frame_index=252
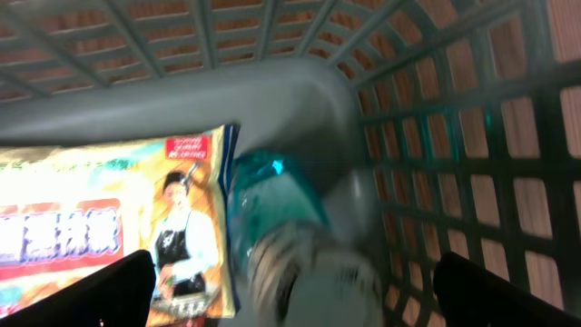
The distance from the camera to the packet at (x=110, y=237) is 18.0cm.
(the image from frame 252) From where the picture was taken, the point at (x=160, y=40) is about 15.8cm away.
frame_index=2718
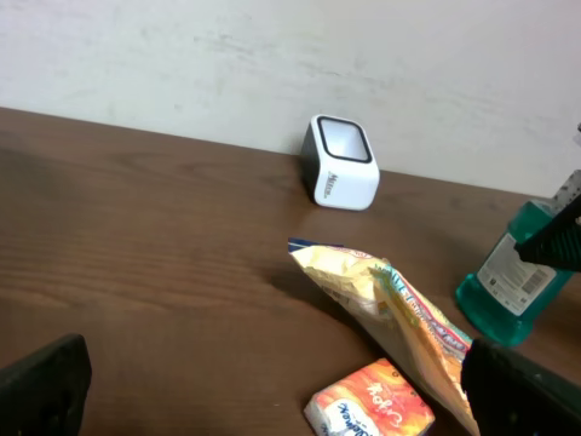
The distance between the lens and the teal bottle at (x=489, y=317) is 38.8cm.
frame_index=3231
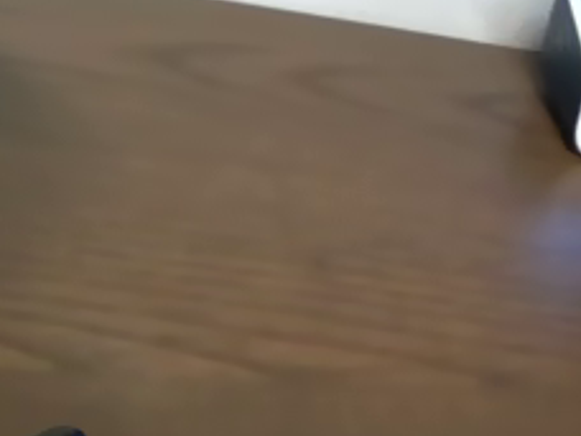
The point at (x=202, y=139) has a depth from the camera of 44.8cm.
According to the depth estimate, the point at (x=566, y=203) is 44.7cm from the camera.
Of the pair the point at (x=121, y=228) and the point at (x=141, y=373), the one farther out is the point at (x=121, y=228).
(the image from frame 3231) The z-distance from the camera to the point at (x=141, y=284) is 35.8cm.
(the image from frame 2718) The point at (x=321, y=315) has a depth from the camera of 35.5cm.
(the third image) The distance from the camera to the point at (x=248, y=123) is 46.6cm.
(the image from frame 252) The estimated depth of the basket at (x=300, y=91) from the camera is 24.2cm.
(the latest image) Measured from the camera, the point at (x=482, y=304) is 37.2cm away.
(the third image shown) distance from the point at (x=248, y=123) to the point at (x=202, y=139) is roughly 3.0cm
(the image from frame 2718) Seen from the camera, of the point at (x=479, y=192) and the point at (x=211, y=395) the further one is the point at (x=479, y=192).
